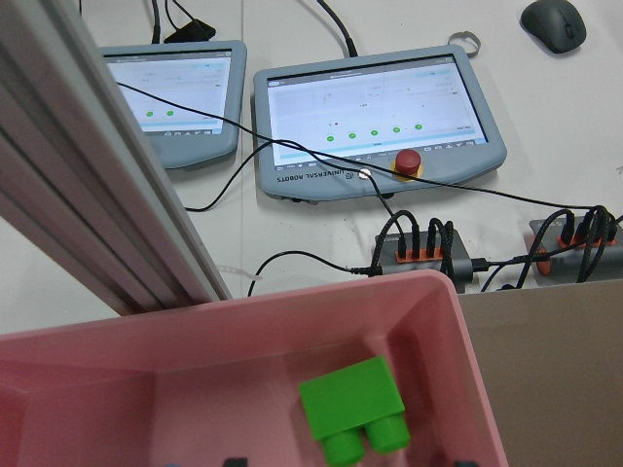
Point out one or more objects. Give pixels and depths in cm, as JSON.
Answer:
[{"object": "green block", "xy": [355, 413], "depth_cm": 29.5}, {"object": "aluminium post", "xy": [98, 186], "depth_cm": 17.5}]

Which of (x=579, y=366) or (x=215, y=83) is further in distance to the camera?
(x=215, y=83)

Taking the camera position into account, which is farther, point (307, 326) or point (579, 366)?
point (579, 366)

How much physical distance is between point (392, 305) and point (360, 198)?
0.270 meters

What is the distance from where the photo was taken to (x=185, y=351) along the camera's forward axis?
323mm

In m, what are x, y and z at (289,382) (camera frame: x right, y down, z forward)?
(-0.018, 0.115, 0.343)

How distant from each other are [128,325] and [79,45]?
17.8 centimetres

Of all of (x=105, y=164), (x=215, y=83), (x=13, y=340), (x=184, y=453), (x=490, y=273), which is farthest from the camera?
(x=215, y=83)

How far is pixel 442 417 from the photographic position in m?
0.306

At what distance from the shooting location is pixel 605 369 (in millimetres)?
340

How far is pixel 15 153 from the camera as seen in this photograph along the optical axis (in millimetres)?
155

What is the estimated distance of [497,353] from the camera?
13.80 inches

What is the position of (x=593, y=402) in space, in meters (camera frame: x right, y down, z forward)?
(0.206, 0.125, 0.329)

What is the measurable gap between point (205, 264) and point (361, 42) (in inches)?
21.78

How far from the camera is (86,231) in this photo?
19.8 centimetres

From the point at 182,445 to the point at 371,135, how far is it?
40.6 centimetres

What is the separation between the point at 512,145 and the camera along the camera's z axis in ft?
1.934

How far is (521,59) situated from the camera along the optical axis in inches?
26.30
